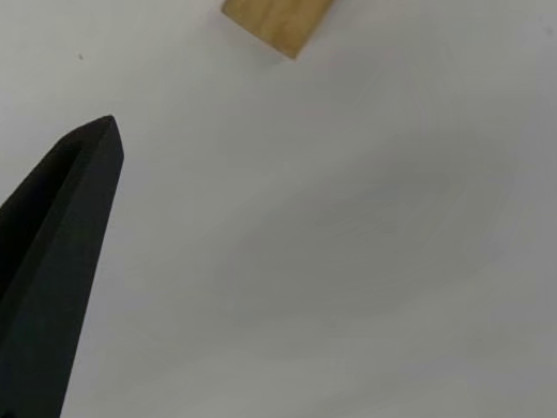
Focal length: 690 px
From where this photo was taken, how far away is the surface at (x=520, y=27)? Tell me briefly.
Answer:
The surface at (x=520, y=27) sits 0.241 m from the camera.
depth check: the surface at (x=154, y=294) beyond the surface at (x=216, y=93)? Return a boolean.
Answer:
True
what depth is the surface at (x=391, y=103) at
Tell me briefly.
Answer:
The scene depth at the surface at (x=391, y=103) is 0.260 m.
Pick the nearer of the surface at (x=350, y=402) and the surface at (x=134, y=85). Use a full sentence.
Answer:
Comparing the surface at (x=350, y=402) with the surface at (x=134, y=85), the nearer to the camera is the surface at (x=134, y=85).
What depth would a depth sensor at the camera report for the surface at (x=137, y=43)? Use a full sentence.
Answer:
Along the camera's viewing axis, the surface at (x=137, y=43) is 0.264 m out.
